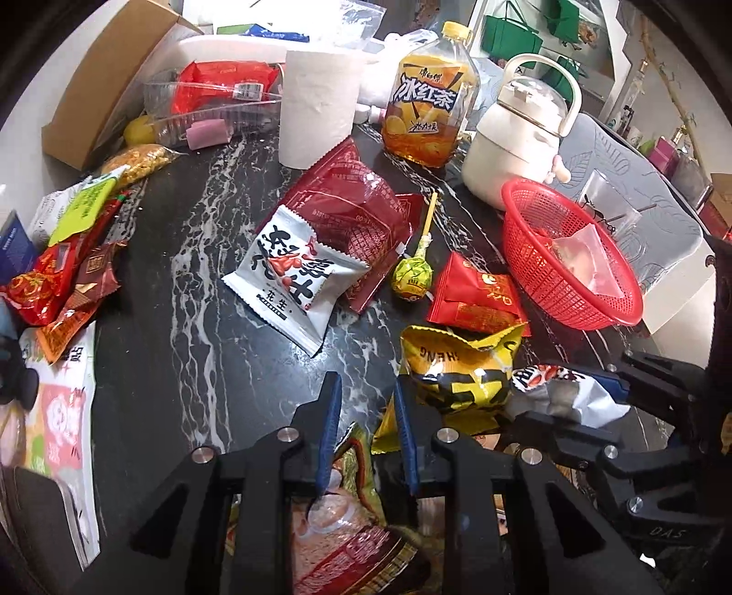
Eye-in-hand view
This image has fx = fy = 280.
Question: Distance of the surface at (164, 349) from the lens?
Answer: 131 mm

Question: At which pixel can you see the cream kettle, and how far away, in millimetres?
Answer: (512, 137), 213 mm

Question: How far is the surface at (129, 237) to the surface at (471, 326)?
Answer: 279 mm

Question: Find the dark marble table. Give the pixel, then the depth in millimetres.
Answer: (183, 348), 135 mm

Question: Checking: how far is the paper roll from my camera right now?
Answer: 205 mm

